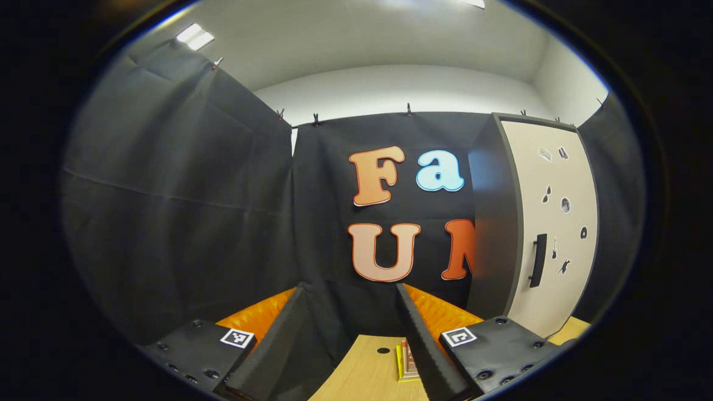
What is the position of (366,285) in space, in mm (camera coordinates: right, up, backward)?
(51, -476, -877)

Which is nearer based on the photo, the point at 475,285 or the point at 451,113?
the point at 475,285

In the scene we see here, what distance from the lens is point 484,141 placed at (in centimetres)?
48.6

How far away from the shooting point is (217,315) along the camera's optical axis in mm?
414

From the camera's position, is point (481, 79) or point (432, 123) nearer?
point (432, 123)

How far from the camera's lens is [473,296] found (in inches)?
21.34

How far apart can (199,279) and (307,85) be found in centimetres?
200.3

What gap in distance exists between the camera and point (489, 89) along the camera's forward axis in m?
1.312

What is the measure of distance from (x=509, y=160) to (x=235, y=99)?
3.236ft

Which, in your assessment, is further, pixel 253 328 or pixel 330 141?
pixel 330 141

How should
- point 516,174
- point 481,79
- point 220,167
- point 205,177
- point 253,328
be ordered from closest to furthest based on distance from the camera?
point 253,328 < point 516,174 < point 205,177 < point 220,167 < point 481,79

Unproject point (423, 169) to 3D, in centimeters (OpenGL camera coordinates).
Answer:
(32.5, 17.0, -88.5)

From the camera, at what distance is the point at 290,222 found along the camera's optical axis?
960mm

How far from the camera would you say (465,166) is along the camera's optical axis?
2.686ft

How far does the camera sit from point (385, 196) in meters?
0.911

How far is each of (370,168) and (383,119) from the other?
352 mm

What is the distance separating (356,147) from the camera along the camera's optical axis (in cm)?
101.6

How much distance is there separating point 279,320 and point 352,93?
1805 mm

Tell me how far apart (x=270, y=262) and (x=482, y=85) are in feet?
7.889

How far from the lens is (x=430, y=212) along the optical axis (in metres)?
0.826

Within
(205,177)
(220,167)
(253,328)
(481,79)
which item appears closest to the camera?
(253,328)

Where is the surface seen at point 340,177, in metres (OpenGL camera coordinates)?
(-0.081, 0.137, -0.994)

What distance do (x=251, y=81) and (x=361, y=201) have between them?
2.174m
